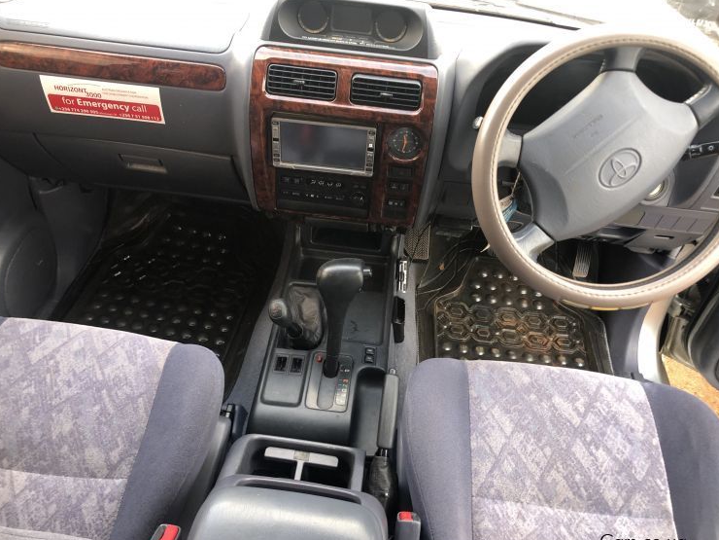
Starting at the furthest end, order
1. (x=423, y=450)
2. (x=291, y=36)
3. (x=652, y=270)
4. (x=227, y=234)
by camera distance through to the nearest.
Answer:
(x=227, y=234) > (x=652, y=270) > (x=291, y=36) > (x=423, y=450)

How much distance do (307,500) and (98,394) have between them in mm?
494

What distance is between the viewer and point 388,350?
162 centimetres

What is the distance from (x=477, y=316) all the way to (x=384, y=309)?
0.45m

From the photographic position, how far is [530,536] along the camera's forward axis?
3.31 feet

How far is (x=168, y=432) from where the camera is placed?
1.05 meters

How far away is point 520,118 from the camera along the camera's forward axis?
1.29 m

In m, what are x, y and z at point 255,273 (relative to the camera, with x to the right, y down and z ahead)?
(-0.39, 0.01, 2.05)

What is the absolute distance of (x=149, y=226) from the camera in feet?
7.07

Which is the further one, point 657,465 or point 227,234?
point 227,234

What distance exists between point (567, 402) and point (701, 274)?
14.3 inches

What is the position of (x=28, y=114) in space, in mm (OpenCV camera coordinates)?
(-871, -409, 1440)

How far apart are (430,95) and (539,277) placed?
0.48 meters

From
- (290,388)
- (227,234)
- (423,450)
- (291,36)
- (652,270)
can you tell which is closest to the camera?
(423,450)

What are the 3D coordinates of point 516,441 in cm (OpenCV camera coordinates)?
(32, 35, 110)

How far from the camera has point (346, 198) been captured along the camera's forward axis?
4.80 ft

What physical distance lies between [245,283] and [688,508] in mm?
1495

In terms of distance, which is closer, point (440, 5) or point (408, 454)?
point (408, 454)

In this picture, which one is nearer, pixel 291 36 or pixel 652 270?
pixel 291 36

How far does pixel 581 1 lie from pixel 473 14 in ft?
0.97

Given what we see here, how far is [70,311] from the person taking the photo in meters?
1.90

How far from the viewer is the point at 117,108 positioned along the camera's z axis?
1367 mm

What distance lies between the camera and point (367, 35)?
1.28 meters
